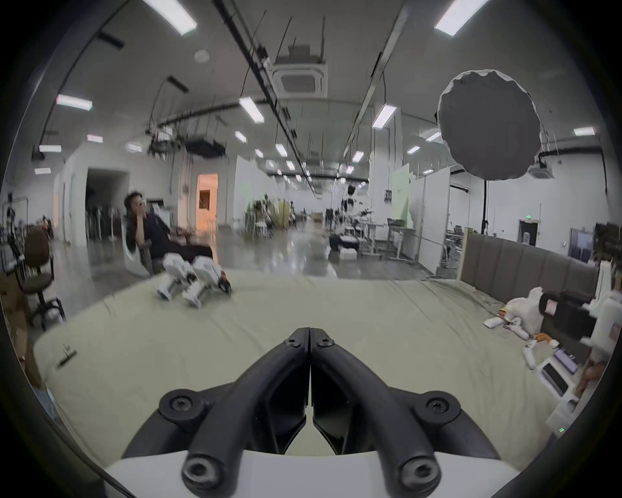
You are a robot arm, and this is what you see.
Looking at this photo, what's the depth of the point at (418, 300)?
A: 0.78 m
B: 1.54 m
C: 3.02 m
D: 5.91 m
A
Looking at this photo, what's the depth of the point at (297, 207)?
A: 7.46 m
B: 13.85 m
A
Looking at this photo, what's the depth of the point at (206, 248)?
A: 0.65 m
B: 0.95 m
C: 1.41 m
D: 2.07 m
C
Looking at this photo, what's the depth of the point at (379, 213)?
A: 5.65 m
B: 3.01 m
C: 1.60 m
D: 10.60 m
A
Looking at this photo, what's the depth of the point at (411, 344)?
A: 0.23 m
B: 0.48 m
B
Looking at this photo, what's the depth of the point at (186, 367)?
A: 0.67 m
B: 0.97 m
C: 0.47 m
D: 0.32 m
D
